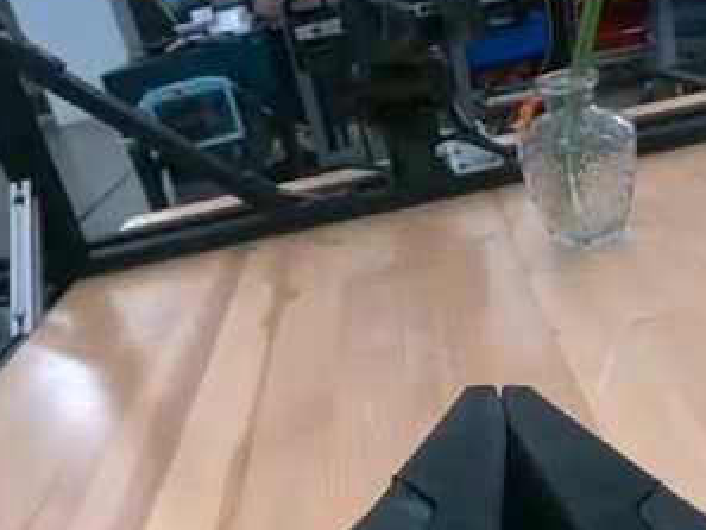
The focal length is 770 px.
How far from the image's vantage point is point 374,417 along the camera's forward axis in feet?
1.439

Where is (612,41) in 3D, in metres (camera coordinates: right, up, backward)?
(1.375, 1.184, -3.965)

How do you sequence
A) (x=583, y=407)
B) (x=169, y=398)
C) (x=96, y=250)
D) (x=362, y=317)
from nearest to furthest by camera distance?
(x=583, y=407), (x=169, y=398), (x=362, y=317), (x=96, y=250)

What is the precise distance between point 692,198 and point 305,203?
36.1cm

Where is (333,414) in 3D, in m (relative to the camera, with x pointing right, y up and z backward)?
(-0.010, -0.088, -0.450)

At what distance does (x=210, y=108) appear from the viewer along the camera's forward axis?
108.93 inches

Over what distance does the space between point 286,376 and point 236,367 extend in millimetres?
49

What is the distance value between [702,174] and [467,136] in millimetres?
236

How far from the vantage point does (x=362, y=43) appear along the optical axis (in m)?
0.557

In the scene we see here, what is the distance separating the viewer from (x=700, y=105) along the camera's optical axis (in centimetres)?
78.3

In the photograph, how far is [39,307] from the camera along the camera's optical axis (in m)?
0.722

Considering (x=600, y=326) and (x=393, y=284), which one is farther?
(x=393, y=284)

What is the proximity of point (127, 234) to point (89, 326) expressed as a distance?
0.572ft

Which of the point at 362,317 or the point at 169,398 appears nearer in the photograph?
the point at 169,398

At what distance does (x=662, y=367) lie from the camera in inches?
16.09

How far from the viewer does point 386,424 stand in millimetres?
428

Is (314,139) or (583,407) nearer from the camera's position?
(583,407)

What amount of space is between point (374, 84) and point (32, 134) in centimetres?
32.3

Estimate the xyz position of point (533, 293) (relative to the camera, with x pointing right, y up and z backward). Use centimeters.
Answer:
(12.7, -2.0, -52.8)

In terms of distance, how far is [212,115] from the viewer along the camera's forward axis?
2.780 metres

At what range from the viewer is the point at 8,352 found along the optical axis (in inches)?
26.32

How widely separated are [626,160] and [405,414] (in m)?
0.262

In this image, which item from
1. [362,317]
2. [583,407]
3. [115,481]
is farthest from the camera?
[362,317]
